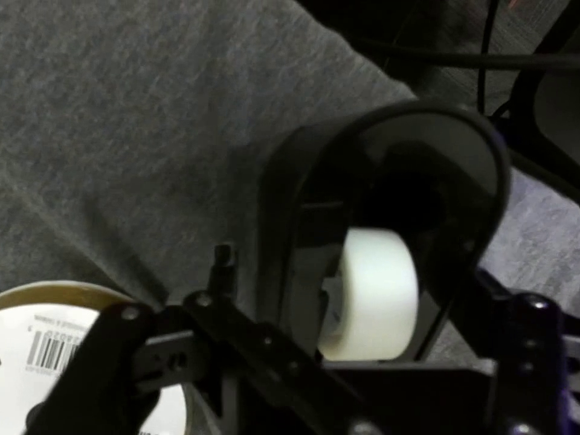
Please tell me the depth of the dispenser at (x=286, y=176) as seen from the camera. Report lengths in metres. Round it. Answer in a sentence.
The depth is 0.15 m.

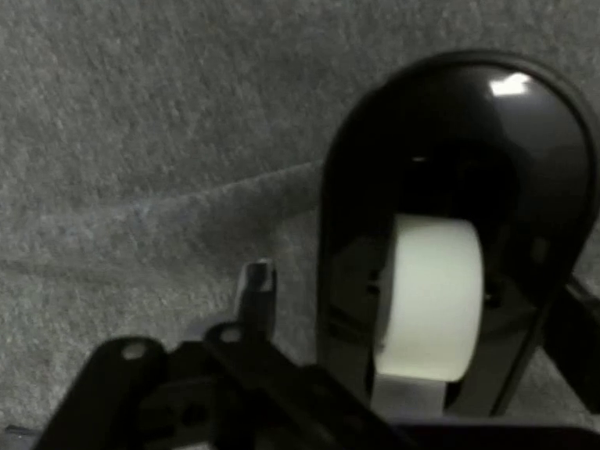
Please tell me the depth of the black tape dispenser at (x=469, y=125) as seen from the camera. Report lengths in metres. Round it. Answer in a sentence.
The depth is 0.13 m.

